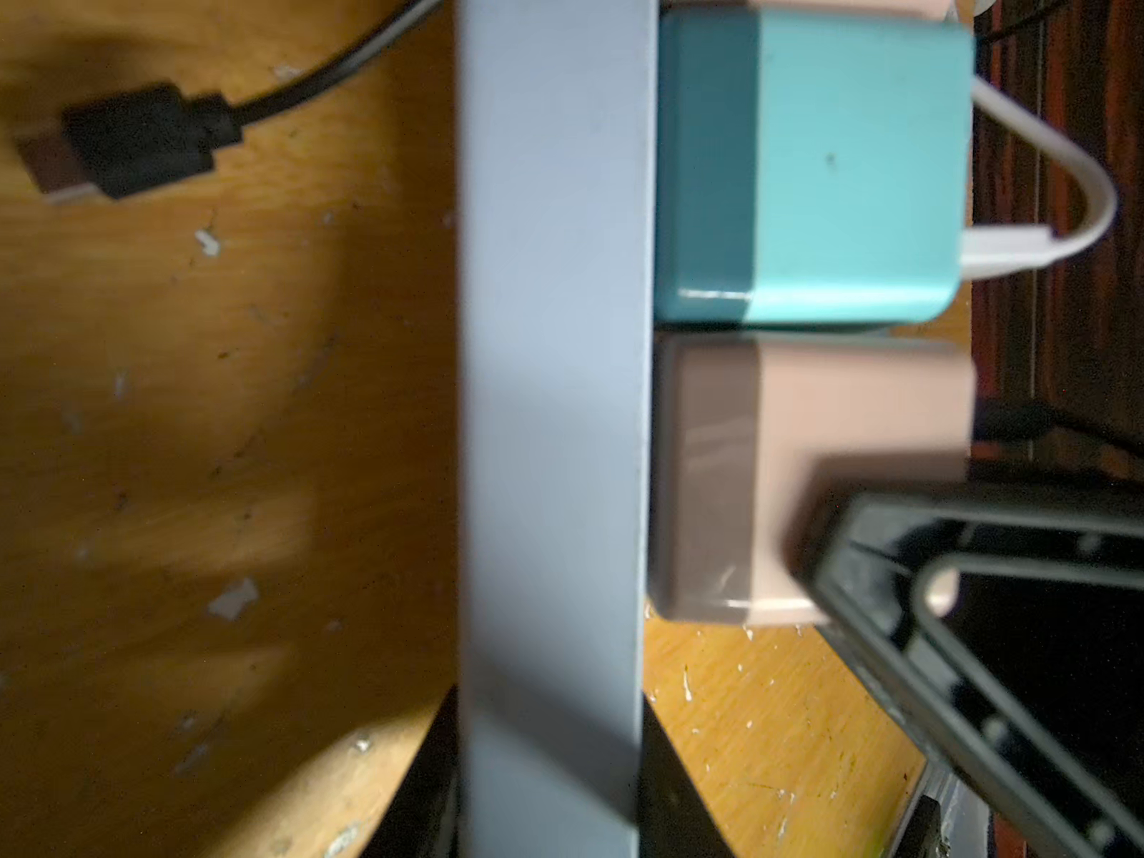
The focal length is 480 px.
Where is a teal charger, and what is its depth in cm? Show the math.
Location: (816, 109)
Edge pixels: (657, 163), (966, 172)
Size in pixels = sqrt((966 - 657)**2 + (172 - 163)**2) = 309 px
Physical size ~ 4.2 cm
Depth = focal length * physical size / size in pixels = 480 * 4.2 / 309 = 6.5 cm
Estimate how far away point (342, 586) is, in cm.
9.4
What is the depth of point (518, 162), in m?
0.06
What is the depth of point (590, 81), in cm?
6.0
